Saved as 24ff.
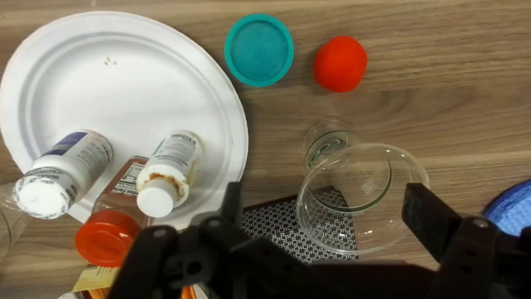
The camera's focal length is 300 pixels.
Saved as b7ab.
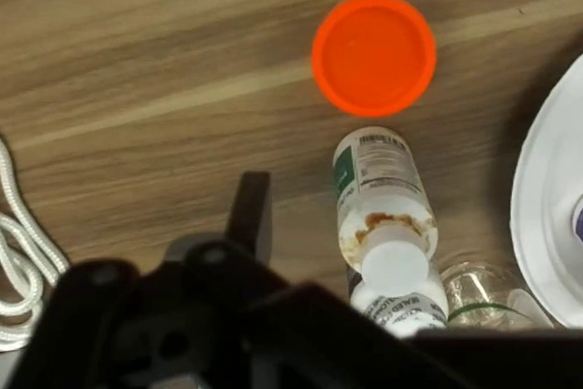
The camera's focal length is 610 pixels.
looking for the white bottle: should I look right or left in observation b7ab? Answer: right
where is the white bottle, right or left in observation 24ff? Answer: left
